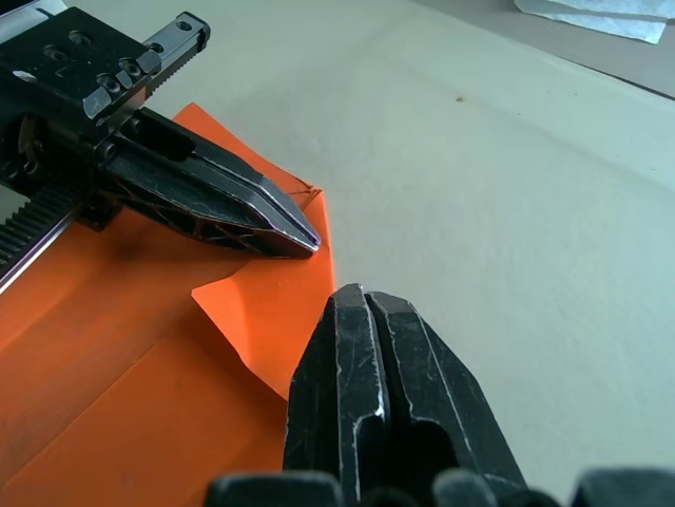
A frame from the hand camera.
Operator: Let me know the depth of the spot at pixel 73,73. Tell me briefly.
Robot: The camera is separated from the spot at pixel 73,73 by 114 millimeters.
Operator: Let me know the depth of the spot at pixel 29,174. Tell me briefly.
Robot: The camera is separated from the spot at pixel 29,174 by 131 millimeters.
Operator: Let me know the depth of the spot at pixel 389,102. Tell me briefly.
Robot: The camera is separated from the spot at pixel 389,102 by 195 millimeters.
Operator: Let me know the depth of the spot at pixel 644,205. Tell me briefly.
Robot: The camera is separated from the spot at pixel 644,205 by 159 millimeters.
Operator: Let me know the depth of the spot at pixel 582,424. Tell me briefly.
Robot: The camera is separated from the spot at pixel 582,424 by 119 millimeters.
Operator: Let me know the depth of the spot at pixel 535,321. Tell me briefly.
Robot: The camera is separated from the spot at pixel 535,321 by 136 millimeters.
